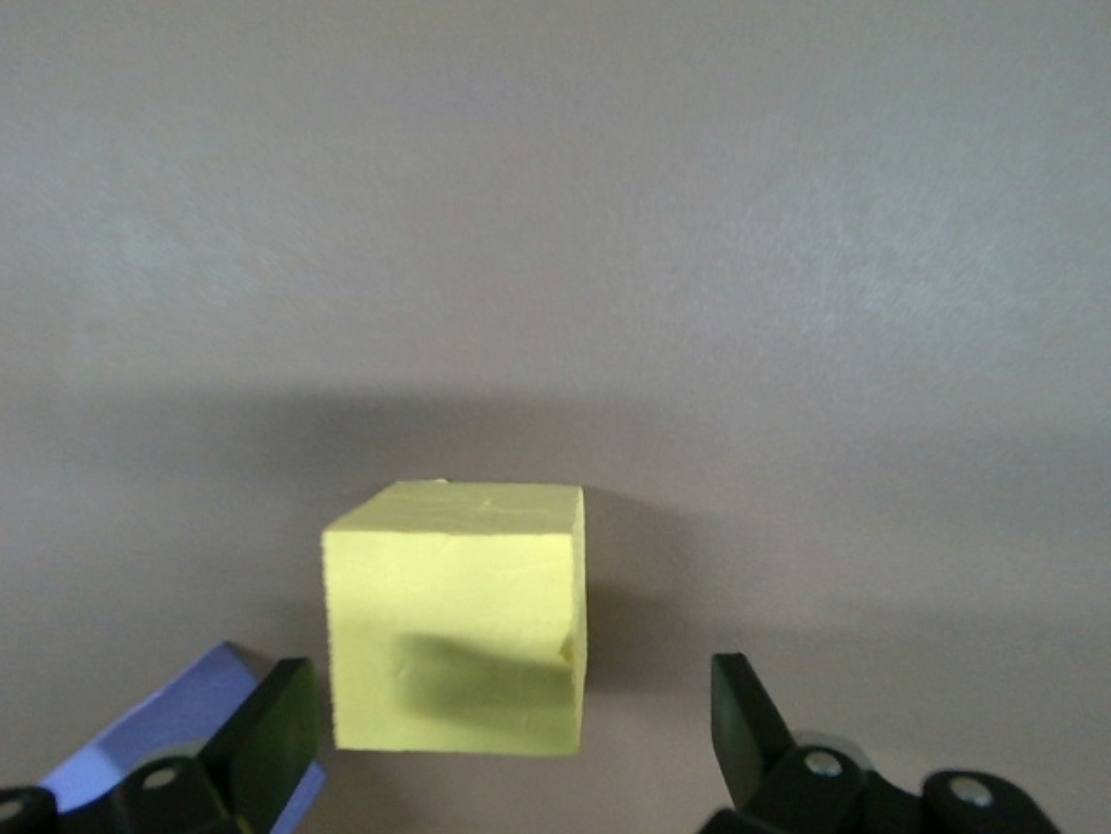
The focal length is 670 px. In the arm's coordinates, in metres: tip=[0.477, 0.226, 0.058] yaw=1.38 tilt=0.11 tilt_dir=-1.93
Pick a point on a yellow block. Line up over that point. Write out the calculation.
Yellow block: pixel (455, 615)
Spot straight below the gripper: (515, 662)
Error right in the image ≈ -0.015 m
Error up in the image ≈ 0.011 m
Image right, in the arm's axes = (cos(yaw), sin(yaw)) = (cos(1.38), sin(1.38)) = (0.190, 0.982)
Image up, in the arm's axes = (-sin(yaw), cos(yaw)) = (-0.982, 0.190)
Move = error right × image right + error up × image up = -0.015 × (0.190, 0.982) + 0.011 × (-0.982, 0.190) = (-0.014, -0.013) m
Goal = tip + move = (0.477, 0.226) + (-0.014, -0.013) = (0.463, 0.213) m
Length of the move = √((-0.014)² + (-0.013)²) = 0.019 m
Lined up before moving (within 0.02 m)? 0.019 < 0.02, so yes
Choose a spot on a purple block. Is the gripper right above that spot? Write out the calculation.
Purple block: pixel (193, 713)
Spot straight below the gripper: (515, 662)
Error right in the image ≈ -0.109 m
Error up in the image ≈ -0.035 m
Image right, in the arm's axes = (cos(yaw), sin(yaw)) = (cos(1.38), sin(1.38)) = (0.190, 0.982)
Image up, in the arm's axes = (-sin(yaw), cos(yaw)) = (-0.982, 0.190)
Move = error right × image right + error up × image up = -0.109 × (0.190, 0.982) + (-0.035) × (-0.982, 0.190) = (0.014, -0.114) m
Goal = tip + move = (0.477, 0.226) + (0.014, -0.114) = (0.491, 0.112) m
Length of the move = √(0.014² + (-0.114)²) = 0.115 m
Lined up (within 0.02 m)? 0.115 ≥ 0.02, so no
